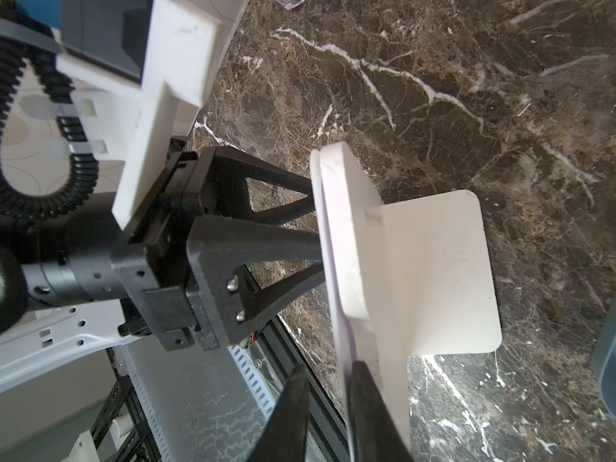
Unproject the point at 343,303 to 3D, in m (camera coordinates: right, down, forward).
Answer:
(0.013, 0.023, 0.089)

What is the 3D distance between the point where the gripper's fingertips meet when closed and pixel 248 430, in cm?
44.5

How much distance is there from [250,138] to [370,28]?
0.21 m

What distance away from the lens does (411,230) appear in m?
0.27

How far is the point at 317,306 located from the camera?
1.161 ft

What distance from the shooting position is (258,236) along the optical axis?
120 mm

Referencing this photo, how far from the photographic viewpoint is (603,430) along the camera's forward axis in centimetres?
19.6

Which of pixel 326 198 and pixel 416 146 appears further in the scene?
pixel 416 146

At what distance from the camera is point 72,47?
0.09 meters

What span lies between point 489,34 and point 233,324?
12.20 inches

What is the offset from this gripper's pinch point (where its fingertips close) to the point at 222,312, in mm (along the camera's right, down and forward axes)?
(-48, -14, 31)

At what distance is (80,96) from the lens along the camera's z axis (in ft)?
0.36

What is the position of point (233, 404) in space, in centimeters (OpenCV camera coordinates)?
(-12.5, 27.8, 45.8)

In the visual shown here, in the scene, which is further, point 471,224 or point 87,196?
point 471,224

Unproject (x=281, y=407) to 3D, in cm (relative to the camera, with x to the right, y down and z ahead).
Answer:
(-0.7, 4.6, 7.3)

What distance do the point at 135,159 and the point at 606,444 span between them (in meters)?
0.38

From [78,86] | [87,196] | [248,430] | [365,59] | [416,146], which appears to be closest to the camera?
[78,86]

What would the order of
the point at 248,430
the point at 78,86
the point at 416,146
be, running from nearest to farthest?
the point at 78,86 → the point at 416,146 → the point at 248,430

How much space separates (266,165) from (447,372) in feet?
0.86

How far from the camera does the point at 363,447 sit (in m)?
0.06

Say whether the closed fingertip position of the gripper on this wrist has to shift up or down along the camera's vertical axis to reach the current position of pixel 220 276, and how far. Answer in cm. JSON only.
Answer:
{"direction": "up", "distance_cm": 3.2}

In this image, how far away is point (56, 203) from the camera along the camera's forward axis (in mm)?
127

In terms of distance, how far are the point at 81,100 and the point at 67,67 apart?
0.02m

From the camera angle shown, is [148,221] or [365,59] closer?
[148,221]

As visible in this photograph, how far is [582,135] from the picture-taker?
19.3 cm

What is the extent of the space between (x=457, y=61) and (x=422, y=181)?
0.11 m

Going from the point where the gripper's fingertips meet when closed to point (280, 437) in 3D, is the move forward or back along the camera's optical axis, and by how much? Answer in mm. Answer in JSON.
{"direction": "back", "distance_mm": 32}
